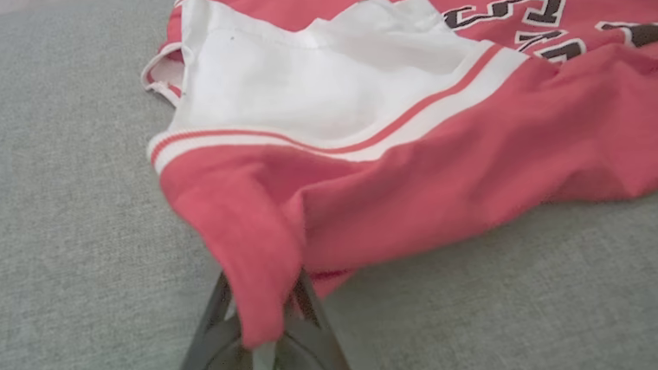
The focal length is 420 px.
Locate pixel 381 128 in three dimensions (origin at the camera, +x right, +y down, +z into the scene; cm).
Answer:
(1.7, -1.9, 15.5)

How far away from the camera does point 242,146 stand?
10.9cm

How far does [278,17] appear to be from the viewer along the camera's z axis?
22.5 centimetres

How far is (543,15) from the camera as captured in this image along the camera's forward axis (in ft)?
0.76

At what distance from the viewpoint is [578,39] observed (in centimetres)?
20.5

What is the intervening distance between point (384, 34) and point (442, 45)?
2.4 cm

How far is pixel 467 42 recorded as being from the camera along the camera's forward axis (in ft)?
0.62

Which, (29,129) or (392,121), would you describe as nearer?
(392,121)

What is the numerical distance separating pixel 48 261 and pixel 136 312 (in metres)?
0.04

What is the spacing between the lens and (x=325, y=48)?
0.19 m

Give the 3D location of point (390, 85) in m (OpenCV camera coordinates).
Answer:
(0.023, -0.038, 0.175)

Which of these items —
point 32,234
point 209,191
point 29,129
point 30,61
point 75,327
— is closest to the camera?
point 209,191

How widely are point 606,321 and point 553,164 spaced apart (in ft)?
0.18

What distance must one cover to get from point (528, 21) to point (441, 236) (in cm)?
14.6

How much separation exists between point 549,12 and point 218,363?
0.772ft

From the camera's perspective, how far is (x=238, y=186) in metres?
0.10

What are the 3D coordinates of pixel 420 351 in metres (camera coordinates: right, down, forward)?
(0.026, 0.048, 0.123)

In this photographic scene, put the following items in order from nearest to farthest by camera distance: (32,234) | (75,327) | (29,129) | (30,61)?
(75,327) → (32,234) → (29,129) → (30,61)

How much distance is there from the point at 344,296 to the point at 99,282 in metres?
0.08

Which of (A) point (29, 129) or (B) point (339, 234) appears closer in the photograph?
(B) point (339, 234)

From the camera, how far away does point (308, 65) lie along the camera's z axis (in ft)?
0.60

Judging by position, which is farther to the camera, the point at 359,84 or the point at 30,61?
the point at 30,61

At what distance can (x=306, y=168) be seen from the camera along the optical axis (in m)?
0.12
